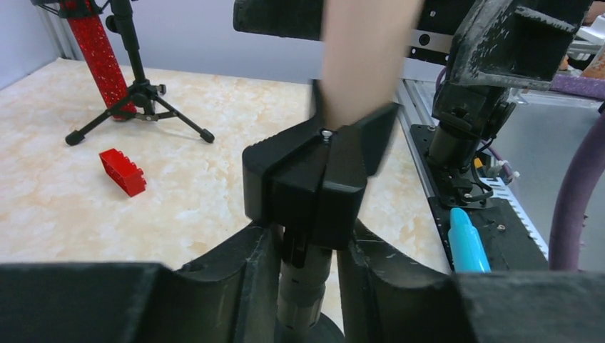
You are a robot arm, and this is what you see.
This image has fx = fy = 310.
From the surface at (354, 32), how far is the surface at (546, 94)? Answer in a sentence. distance from the surface at (354, 32) to the surface at (546, 94) is roughly 85.2 cm
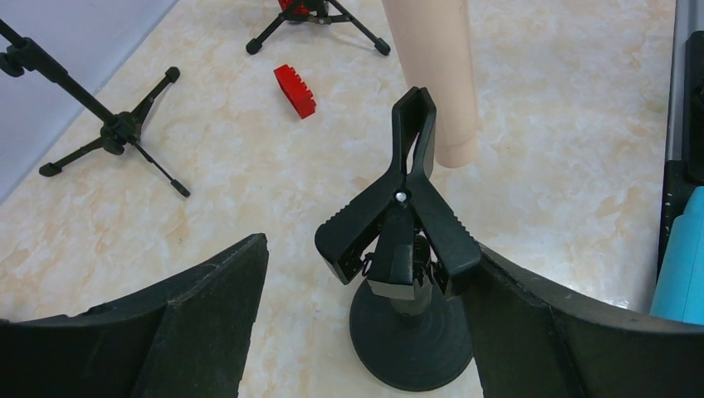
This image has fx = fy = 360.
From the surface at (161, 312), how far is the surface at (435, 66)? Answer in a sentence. distance from the surface at (161, 312) to the surface at (435, 66) is roughly 13.2 cm
